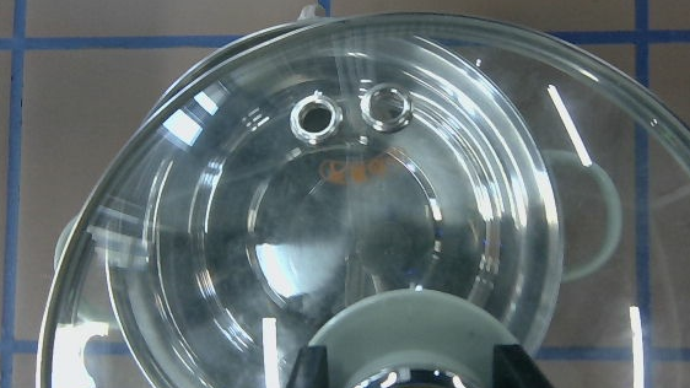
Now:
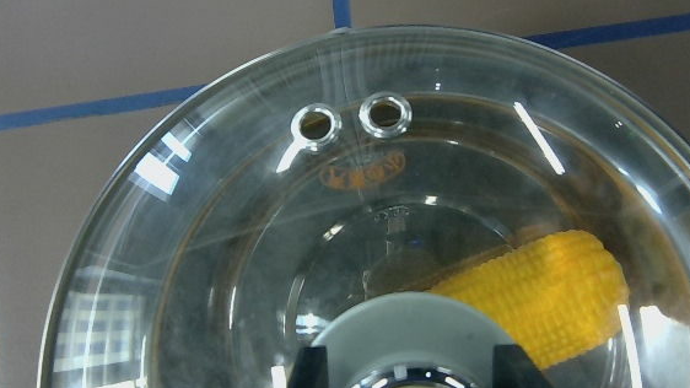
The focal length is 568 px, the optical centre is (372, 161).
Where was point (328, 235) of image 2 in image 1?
[288, 157]
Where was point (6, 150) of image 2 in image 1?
[47, 65]
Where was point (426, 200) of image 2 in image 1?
[363, 140]
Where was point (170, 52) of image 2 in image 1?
[186, 6]
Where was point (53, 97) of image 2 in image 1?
[90, 29]
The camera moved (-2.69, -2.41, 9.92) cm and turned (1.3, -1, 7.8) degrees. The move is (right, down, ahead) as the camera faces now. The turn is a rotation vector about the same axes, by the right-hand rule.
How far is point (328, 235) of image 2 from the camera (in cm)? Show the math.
Same point in image 1: (288, 157)
Lens distortion: small
Without the rotation = (288, 157) rotated by (-1.3, 1, -7.8) degrees = (299, 181)
Disparity in y = 181 − 235 = -54 px
Pixels from centre = 181 − 161 = 20 px
Depth = (focal length × move down − pixels from centre × move ahead) / disparity = (568 × (-2.41) − 20 × 9.92) / (-54) = (-1368.88 − 198.4) / (-54) = -1567.28 / (-54) = 29.0 cm
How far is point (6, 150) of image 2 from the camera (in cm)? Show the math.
Same point in image 1: (47, 65)
Lens distortion: small
Without the rotation = (47, 65) rotated by (-1.3, 1, -7.8) degrees = (52, 123)
Disparity in x = 52 − 6 = 46 px
Pixels from centre = 52 − 372 = -320 px
Depth = (focal length × move right − pixels from centre × move ahead) / disparity = (568 × (-2.69) − (-320) × 9.92) / 46 = (-1527.92 − (-3174.4)) / 46 = 1646.48 / 46 = 35.8 cm
